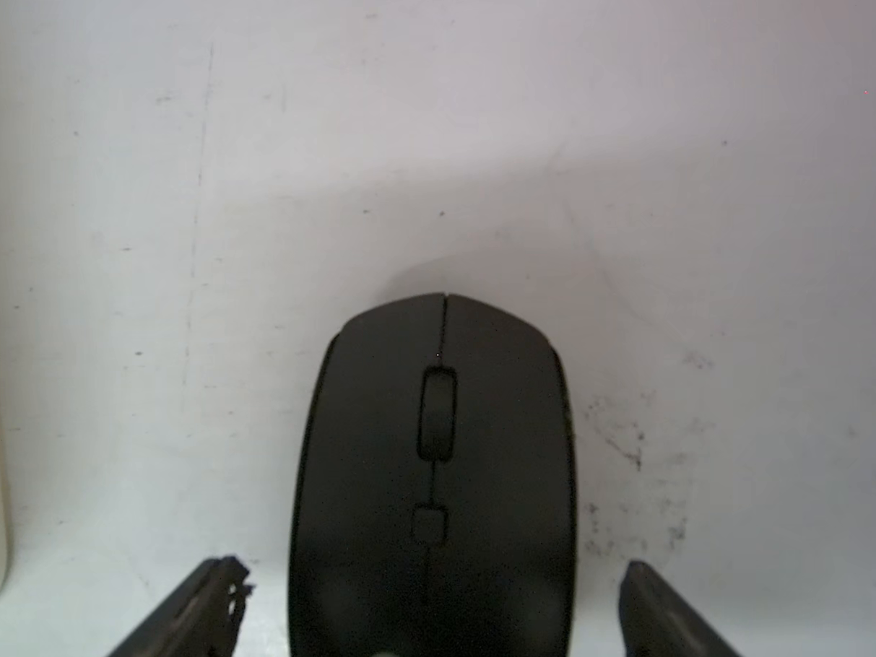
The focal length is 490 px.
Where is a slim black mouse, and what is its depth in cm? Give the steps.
Position in the image: (435, 504)
Edge pixels: (293, 520), (575, 520)
Apparent size = 575 − 293 = 282 px
Actual size ≈ 5.4 cm
Depth = focal length × actual size / apparent size = 490 × 5.4 / 282 = 9.4 cm
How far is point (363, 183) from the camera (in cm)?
12.3
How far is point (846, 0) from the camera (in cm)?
11.4
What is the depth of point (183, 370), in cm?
12.7
